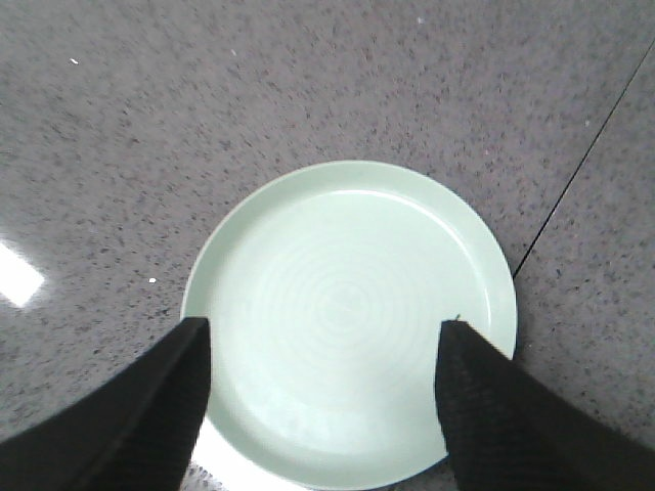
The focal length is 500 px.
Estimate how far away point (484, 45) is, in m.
0.39
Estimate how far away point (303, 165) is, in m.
0.36
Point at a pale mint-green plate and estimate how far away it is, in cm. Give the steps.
Location: (329, 280)
Edge pixels: (253, 460), (435, 182)
Span in the image = √((435 - 253)² + (460 - 182)²) = 332 px
Real span ≈ 19.2 cm
Depth = focal length · real span / span in the image = 500 · 19.2 / 332 = 28.9 cm
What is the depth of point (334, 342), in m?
0.30
